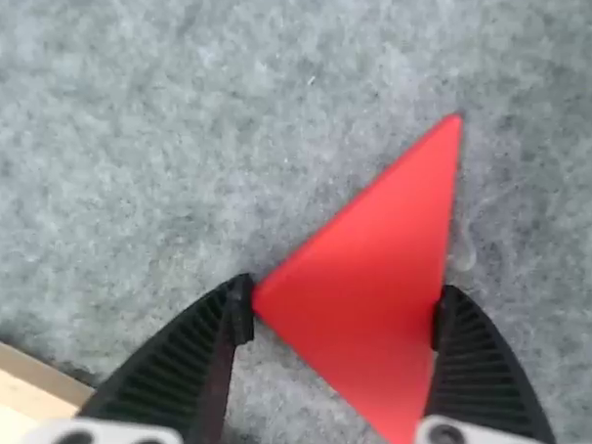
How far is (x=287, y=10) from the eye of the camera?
0.11 m

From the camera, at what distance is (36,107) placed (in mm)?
111

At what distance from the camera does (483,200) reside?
4.68 inches

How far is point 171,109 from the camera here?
111 millimetres

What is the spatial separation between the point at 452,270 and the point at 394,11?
0.227ft

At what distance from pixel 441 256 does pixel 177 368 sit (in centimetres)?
6.9

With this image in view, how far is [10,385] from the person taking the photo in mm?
113

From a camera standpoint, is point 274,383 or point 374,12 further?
point 274,383

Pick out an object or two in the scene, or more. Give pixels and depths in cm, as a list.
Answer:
- red triangle [375,277]: 11.5 cm
- tray [11,385]: 11.3 cm

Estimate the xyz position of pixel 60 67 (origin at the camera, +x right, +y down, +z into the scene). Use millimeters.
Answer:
(-58, -38, 108)

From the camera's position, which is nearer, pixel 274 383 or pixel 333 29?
pixel 333 29

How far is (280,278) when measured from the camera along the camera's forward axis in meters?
0.12

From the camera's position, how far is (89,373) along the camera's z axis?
0.13 metres

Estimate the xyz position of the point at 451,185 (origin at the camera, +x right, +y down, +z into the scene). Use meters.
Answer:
(0.038, -0.009, 0.110)

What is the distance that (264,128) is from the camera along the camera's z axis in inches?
4.54

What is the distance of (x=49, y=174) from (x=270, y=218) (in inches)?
2.30

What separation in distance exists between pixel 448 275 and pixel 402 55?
0.06m
